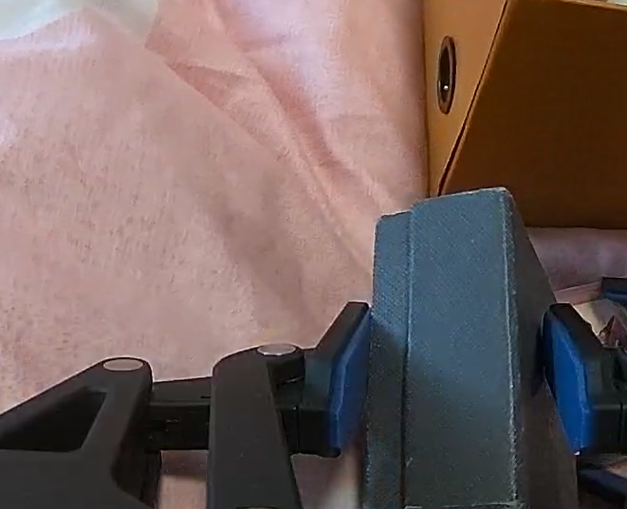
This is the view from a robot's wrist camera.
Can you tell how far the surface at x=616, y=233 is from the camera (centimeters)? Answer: 25.1 centimeters.
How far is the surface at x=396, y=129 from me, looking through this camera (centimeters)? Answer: 26.4 centimeters.
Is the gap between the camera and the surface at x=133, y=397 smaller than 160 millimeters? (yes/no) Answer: Yes.
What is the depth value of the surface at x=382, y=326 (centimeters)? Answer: 13.4 centimeters.
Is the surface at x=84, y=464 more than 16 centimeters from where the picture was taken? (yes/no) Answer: No.
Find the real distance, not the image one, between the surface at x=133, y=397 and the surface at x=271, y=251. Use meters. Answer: 0.110 meters.
